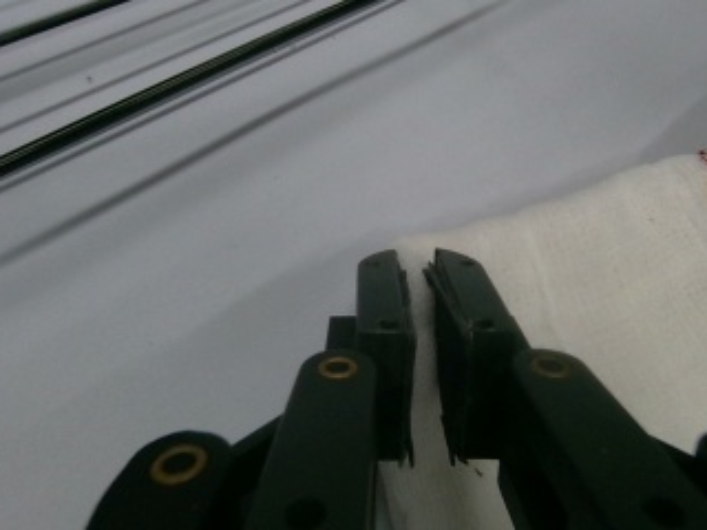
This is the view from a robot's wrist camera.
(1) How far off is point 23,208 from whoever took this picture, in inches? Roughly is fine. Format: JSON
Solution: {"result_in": 5}
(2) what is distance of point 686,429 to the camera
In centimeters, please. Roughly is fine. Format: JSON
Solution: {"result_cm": 9}
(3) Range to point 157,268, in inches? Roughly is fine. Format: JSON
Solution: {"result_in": 5}
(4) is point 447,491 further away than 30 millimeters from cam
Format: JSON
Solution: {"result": true}
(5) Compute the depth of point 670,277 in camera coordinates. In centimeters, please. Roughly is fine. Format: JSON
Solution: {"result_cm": 10}
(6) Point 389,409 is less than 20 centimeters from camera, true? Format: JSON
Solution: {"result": true}
